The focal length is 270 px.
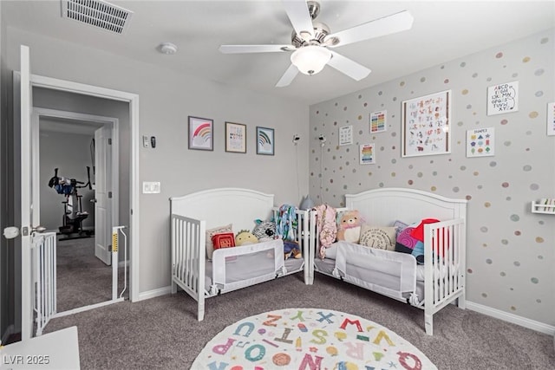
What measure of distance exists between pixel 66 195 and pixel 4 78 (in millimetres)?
4979

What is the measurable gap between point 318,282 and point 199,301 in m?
1.40

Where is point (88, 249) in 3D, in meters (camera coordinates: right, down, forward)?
(-3.18, 1.10, 4.61)

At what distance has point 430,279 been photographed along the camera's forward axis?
2.05 m

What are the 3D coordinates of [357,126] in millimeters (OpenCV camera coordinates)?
(999, -735, 3404)

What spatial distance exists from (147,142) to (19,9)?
1226 mm

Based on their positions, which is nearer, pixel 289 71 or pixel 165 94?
pixel 289 71

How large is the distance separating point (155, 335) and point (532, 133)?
3269mm

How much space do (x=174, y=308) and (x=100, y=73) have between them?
221 cm

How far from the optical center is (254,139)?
11.4 feet

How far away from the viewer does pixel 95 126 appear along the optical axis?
207 inches

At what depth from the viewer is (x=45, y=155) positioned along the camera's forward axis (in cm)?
594

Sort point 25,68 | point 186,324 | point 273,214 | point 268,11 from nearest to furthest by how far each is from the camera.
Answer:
point 25,68 → point 268,11 → point 186,324 → point 273,214

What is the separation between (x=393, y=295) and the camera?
228 centimetres

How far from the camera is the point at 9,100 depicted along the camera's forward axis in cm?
208

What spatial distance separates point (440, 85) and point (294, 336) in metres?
2.62

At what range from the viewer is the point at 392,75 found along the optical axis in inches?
115

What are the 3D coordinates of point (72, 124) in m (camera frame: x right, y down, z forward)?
(-4.04, -1.20, 5.39)

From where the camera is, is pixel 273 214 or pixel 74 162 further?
pixel 74 162

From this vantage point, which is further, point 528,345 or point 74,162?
point 74,162

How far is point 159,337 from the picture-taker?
2.00 metres

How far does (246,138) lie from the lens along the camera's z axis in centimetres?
339

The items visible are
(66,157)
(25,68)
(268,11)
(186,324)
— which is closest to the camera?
(25,68)
